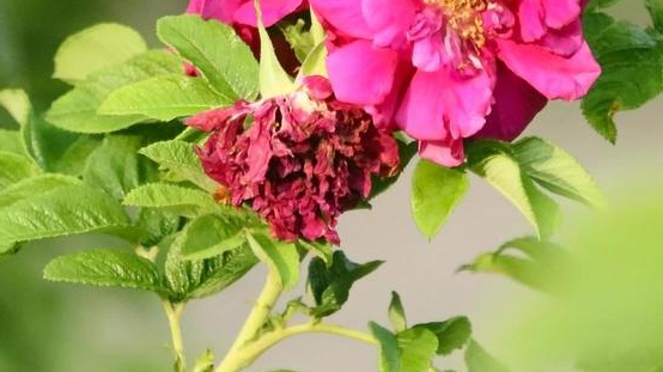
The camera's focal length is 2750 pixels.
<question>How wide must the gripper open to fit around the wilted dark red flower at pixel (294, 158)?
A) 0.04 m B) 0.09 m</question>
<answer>A) 0.04 m</answer>
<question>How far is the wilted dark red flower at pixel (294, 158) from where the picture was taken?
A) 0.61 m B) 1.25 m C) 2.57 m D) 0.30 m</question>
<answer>A) 0.61 m</answer>
